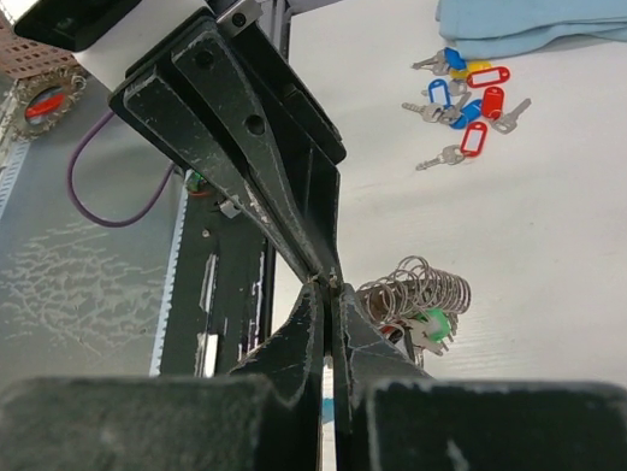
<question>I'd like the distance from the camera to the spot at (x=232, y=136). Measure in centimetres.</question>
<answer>20.4 cm</answer>
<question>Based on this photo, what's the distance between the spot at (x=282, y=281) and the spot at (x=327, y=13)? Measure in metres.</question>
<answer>0.434 m</answer>
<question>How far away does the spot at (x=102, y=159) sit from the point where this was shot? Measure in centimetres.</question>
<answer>72.8 cm</answer>
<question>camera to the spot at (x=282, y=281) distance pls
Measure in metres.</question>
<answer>0.511 m</answer>
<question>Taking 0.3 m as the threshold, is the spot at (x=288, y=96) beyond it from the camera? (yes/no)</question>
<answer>No</answer>
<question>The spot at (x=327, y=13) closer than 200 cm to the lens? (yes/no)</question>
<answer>Yes</answer>
